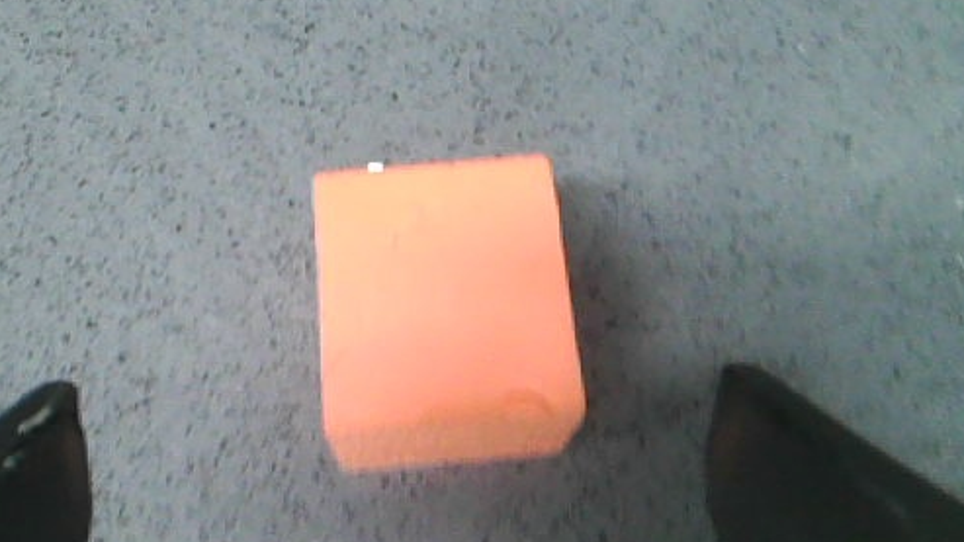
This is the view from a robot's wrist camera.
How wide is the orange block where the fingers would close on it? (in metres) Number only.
0.057
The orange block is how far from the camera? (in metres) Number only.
0.222
